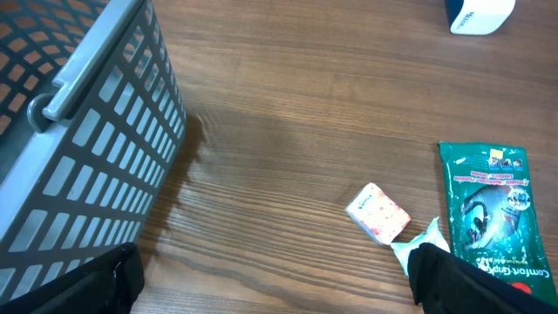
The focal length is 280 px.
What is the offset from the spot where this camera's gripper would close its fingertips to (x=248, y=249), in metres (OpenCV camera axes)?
(-0.044, 0.096, 0.306)

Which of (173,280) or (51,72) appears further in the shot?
(51,72)

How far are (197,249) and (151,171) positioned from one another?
5.28 inches

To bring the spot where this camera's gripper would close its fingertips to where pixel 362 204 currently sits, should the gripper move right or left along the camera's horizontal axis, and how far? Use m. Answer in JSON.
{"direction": "right", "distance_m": 0.117}

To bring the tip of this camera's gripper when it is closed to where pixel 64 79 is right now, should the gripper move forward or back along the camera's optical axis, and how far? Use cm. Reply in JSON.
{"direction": "forward", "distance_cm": 5.4}

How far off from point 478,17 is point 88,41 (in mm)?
595

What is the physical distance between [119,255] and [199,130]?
1.259 ft

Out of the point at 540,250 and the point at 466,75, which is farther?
the point at 466,75

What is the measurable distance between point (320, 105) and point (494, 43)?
1.192ft

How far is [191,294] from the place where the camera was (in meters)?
0.381

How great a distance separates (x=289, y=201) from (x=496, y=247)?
0.991 feet

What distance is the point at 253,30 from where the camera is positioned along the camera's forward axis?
51.4 centimetres

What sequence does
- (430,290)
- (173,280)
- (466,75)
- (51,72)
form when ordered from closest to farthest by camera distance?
(430,290), (173,280), (51,72), (466,75)

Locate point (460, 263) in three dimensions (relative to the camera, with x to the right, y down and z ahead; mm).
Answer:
(49, 29, 76)

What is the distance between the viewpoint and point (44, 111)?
0.483ft

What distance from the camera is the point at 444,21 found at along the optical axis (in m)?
0.536

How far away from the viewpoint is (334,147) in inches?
17.75

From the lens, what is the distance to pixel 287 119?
1.518 ft

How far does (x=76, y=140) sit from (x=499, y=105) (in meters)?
0.601

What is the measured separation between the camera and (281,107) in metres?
0.469

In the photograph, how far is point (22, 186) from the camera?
0.476 ft

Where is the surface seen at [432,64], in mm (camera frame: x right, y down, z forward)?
(276, -168, 506)

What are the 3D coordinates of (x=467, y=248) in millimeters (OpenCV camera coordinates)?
(268, 129, 399)

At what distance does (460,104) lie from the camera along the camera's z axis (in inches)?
19.02

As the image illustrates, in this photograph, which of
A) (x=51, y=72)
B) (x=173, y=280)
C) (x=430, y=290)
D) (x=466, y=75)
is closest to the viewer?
(x=430, y=290)

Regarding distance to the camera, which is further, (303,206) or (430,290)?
(303,206)

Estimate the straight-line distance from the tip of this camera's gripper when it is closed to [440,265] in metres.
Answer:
0.050
